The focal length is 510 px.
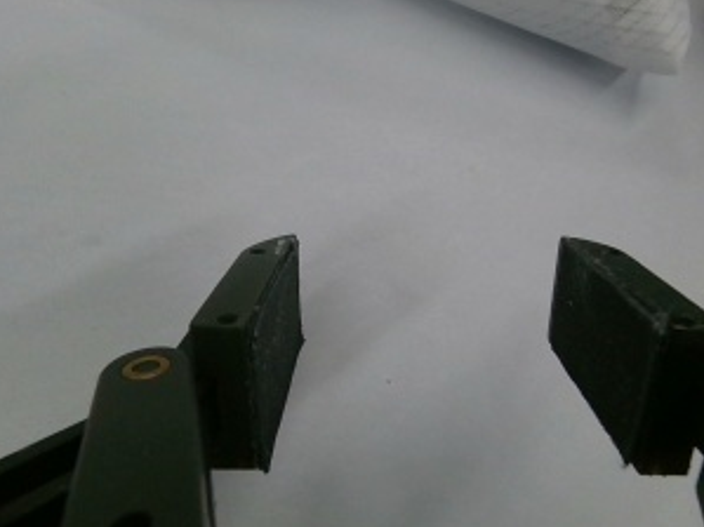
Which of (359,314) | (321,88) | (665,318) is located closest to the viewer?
(665,318)

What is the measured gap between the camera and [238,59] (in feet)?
0.51

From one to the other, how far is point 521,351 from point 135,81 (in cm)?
13.4

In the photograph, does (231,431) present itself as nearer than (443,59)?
Yes

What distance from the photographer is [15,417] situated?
11.0cm

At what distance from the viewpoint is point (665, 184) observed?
0.19 metres

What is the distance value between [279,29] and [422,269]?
9.0 centimetres

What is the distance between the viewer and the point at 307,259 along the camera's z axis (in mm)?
140

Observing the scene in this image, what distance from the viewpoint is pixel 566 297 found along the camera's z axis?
0.10 m

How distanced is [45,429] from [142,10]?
118mm

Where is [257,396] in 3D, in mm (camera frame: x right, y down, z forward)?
(-13, 19, 74)

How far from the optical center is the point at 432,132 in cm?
16.7

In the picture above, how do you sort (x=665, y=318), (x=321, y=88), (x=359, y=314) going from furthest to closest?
(x=321, y=88) > (x=359, y=314) > (x=665, y=318)

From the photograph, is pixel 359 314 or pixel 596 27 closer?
pixel 359 314

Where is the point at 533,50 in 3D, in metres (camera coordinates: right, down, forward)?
(0.070, -0.083, 0.195)

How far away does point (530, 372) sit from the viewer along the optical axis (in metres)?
0.15

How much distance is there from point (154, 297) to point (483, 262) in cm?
9.4

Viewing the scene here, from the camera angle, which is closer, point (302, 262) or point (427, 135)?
point (302, 262)

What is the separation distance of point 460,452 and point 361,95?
112 mm

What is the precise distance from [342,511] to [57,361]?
7.3 centimetres

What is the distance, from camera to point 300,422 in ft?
0.41

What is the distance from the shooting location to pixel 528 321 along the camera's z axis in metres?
0.15

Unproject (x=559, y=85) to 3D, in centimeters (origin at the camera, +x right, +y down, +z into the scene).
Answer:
(8.0, -6.8, 19.3)
